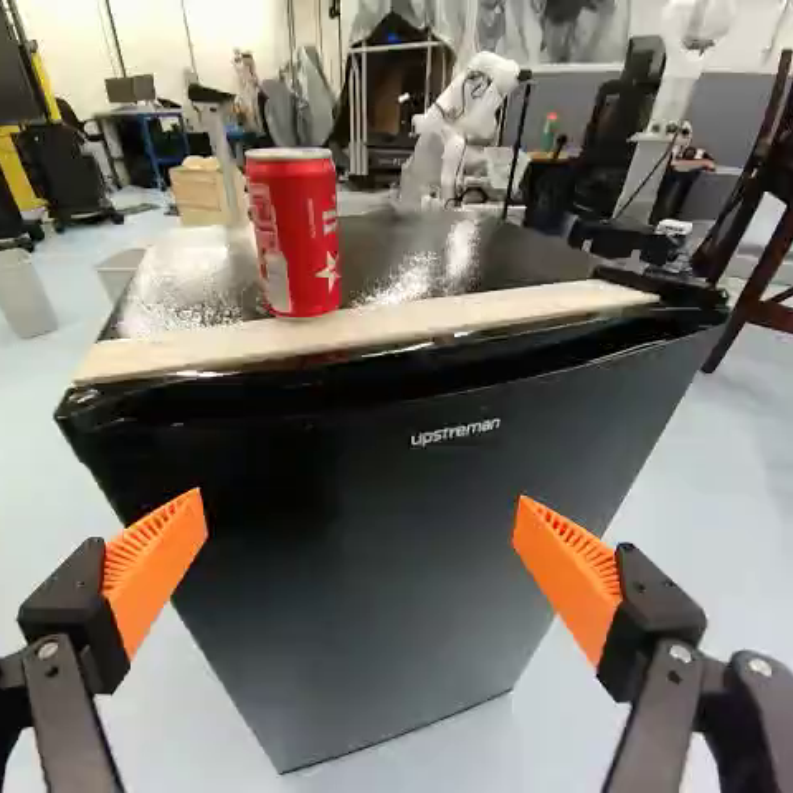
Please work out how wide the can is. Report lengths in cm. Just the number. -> 5.4
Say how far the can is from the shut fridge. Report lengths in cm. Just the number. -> 26.6
